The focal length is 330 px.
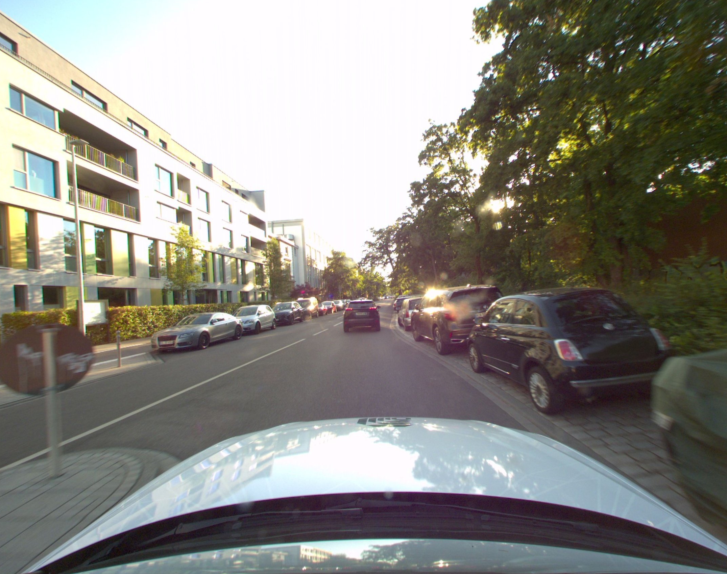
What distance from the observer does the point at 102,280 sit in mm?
20893

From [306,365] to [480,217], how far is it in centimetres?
862

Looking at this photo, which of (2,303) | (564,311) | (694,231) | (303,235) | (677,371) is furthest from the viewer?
(303,235)

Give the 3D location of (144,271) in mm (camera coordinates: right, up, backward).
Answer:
(-15565, 1048, -24320)

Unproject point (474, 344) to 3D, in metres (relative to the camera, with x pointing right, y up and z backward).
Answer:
(2.15, -1.11, -6.22)

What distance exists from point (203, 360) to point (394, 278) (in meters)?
66.3

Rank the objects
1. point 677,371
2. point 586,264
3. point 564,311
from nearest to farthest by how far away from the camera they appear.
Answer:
point 677,371, point 564,311, point 586,264

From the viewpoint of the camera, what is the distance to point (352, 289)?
244ft

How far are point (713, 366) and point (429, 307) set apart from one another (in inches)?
294

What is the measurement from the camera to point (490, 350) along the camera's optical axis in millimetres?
5222

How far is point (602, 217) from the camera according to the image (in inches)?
355

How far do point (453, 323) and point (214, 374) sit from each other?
18.3ft

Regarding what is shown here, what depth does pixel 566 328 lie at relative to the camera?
3.74 m

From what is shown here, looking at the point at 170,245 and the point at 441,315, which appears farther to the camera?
the point at 170,245

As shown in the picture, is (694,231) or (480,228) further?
(694,231)

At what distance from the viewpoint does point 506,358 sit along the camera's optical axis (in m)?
4.71

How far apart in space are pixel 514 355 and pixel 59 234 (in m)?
23.4

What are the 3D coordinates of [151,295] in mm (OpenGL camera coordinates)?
(-15397, -602, -24779)

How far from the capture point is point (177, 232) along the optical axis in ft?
78.8

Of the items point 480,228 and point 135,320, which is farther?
point 135,320

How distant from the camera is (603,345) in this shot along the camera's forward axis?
142 inches

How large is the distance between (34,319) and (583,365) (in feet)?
64.2

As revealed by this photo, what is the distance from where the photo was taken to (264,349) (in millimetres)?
11322
